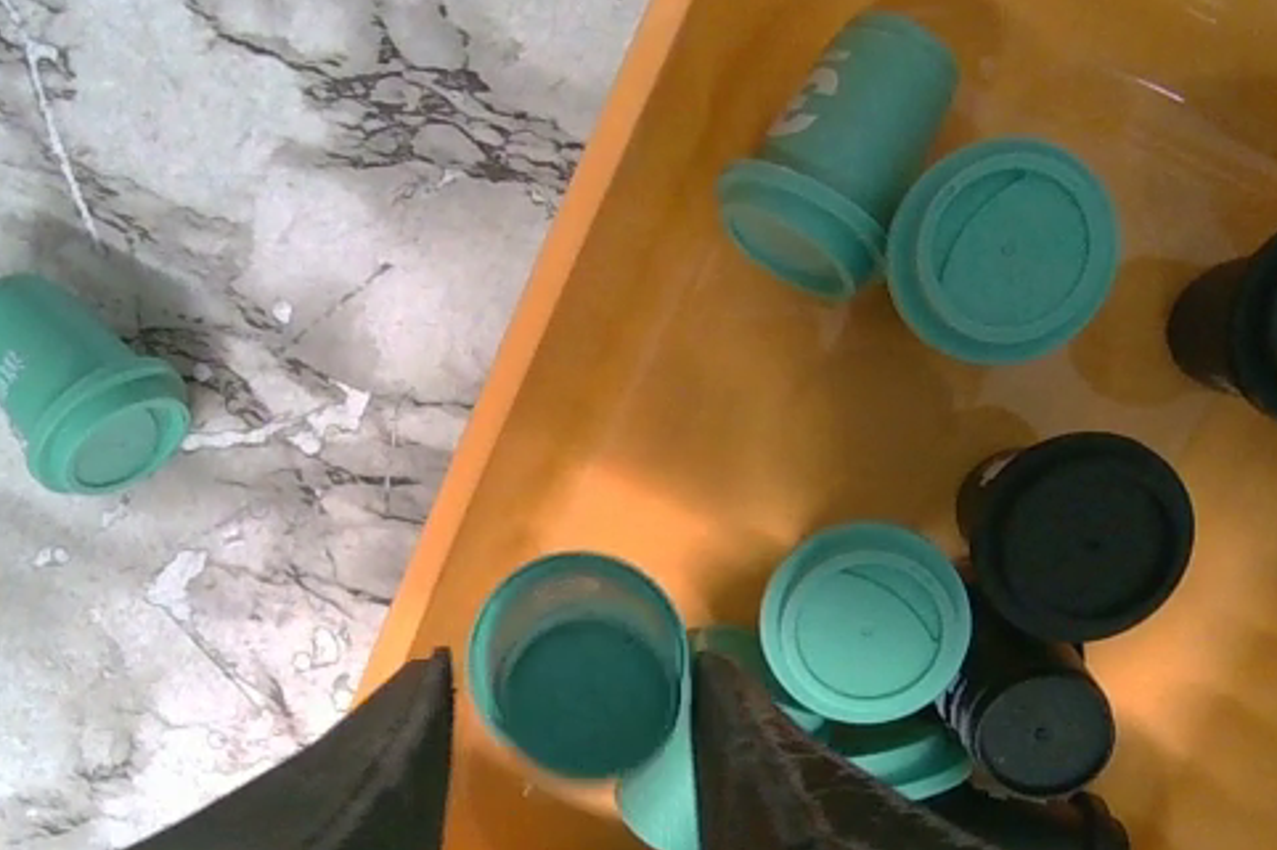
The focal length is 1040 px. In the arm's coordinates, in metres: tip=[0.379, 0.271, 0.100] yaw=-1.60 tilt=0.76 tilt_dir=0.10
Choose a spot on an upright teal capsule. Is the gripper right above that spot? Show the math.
Upright teal capsule: pixel (578, 628)
Going straight down, the gripper lands at: (546, 687)
Gap right in the picture ≈ 0.007 m
Gap up in the picture ≈ 0.012 m
Picture right, in the arm's axes = (cos(yaw), sin(yaw)) = (cos(-1.60), sin(-1.60)) = (-0.029, -1.000)
Picture up, in the arm's axes = (-sin(yaw), cos(yaw)) = (1.000, -0.029)
Move = gap right × picture right + gap up × picture up = 0.007 × (-0.029, -1.000) + 0.012 × (1.000, -0.029) = (0.012, -0.007) m
Goal = tip + move = (0.379, 0.271) + (0.012, -0.007) = (0.391, 0.264) m
Distance to move = √(0.012² + (-0.007)²) = 0.014 m
Lined up (within 0.02 m)? 0.014 < 0.02, so yes
